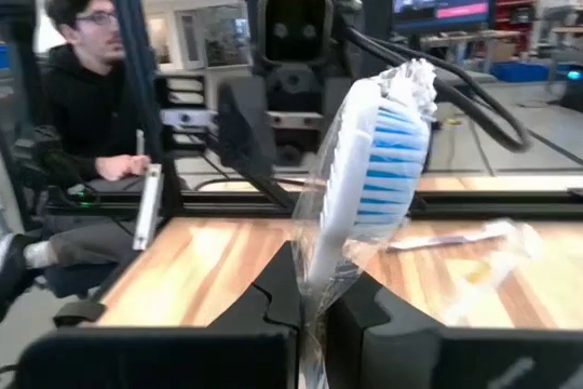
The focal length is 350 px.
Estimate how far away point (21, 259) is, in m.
1.050
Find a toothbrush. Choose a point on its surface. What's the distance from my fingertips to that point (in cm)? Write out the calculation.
Where the fingertips would meet: at (307, 255), depth: about 10.9 cm
Toothbrush: at (379, 152), depth: about 6.8 cm
Forward = object depth - fingertip depth = 6.8 - 10.9 = -4.1 cm
Right of the fingertips: about 1.0 cm
Down from the fingertips: about -2.7 cm
Total distance = sqrt(forward^2 + right^2 + down^2) = sqrt((-4.1)^2 + 1.0^2 + (-2.7)^2) = 5.0 cm
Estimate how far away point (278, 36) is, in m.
0.216
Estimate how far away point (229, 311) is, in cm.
6.5
